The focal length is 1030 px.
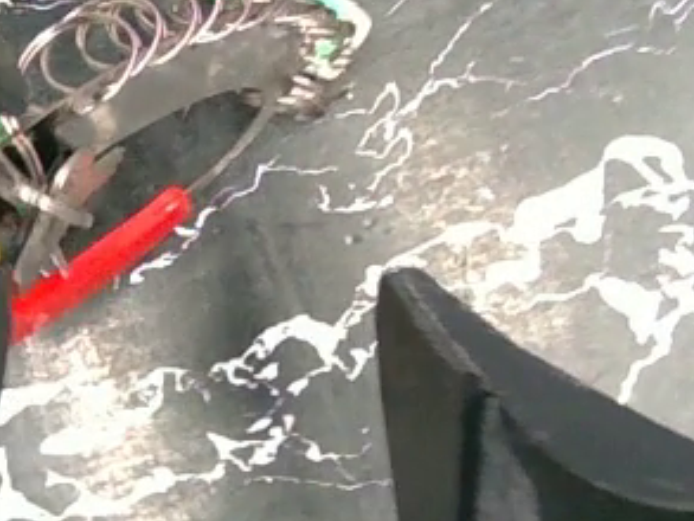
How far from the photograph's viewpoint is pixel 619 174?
0.284 m

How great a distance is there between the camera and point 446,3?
28.1 cm

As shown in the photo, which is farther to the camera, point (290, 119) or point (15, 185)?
point (290, 119)

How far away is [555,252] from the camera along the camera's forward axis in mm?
283

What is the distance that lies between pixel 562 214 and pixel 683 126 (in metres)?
0.041

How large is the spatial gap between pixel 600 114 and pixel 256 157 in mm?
94

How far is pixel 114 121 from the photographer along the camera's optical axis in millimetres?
164

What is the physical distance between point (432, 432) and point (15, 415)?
194 millimetres

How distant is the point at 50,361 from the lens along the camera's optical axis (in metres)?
0.275

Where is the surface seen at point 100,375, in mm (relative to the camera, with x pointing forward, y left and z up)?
(276, 67, -31)

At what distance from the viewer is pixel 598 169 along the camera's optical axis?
28.4cm

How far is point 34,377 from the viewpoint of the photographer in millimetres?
275

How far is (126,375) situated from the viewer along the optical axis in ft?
0.907

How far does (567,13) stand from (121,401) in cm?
16.0

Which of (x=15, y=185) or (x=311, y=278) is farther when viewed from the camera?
(x=311, y=278)

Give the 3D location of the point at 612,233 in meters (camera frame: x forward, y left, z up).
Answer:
(0.284, -0.070, 0.008)
